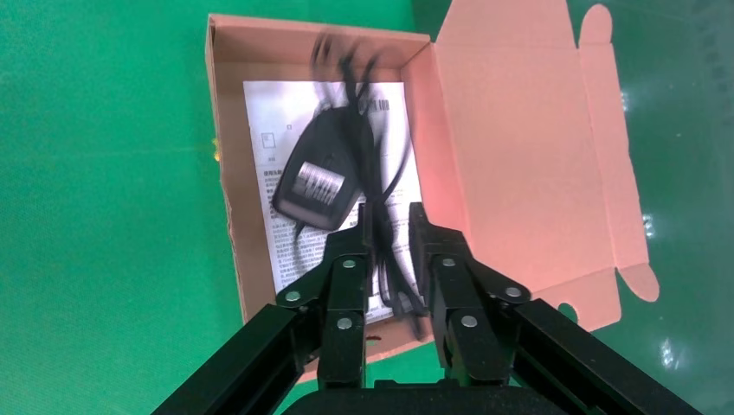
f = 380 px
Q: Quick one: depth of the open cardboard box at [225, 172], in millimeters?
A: approx. 271 millimeters
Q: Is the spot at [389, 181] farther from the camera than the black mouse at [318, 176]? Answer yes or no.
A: yes
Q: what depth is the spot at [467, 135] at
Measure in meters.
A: approx. 0.311 meters
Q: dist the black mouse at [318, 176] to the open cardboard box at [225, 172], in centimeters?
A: approx. 6.7 centimeters
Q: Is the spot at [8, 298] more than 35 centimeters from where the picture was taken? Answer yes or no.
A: no
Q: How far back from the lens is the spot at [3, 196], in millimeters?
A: approx. 218 millimeters
